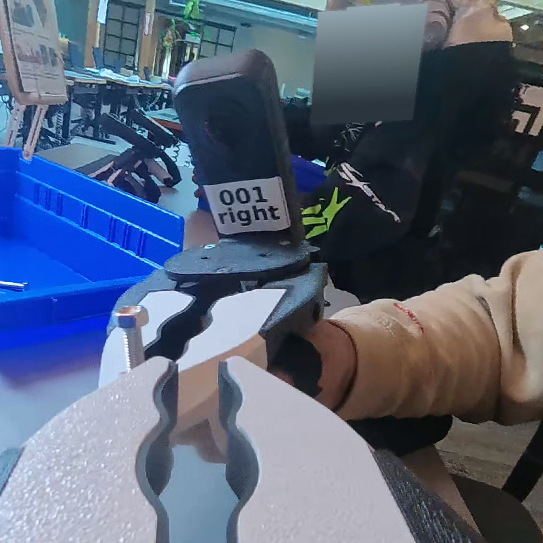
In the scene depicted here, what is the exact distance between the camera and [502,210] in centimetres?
118.8

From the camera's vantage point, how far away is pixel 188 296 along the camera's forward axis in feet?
0.773

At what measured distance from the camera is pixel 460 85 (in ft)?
2.951

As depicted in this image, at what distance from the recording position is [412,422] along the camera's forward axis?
0.412m

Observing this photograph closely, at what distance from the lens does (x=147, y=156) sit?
3.700 ft

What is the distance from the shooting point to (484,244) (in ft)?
3.931

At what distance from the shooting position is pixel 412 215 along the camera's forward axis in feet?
3.464
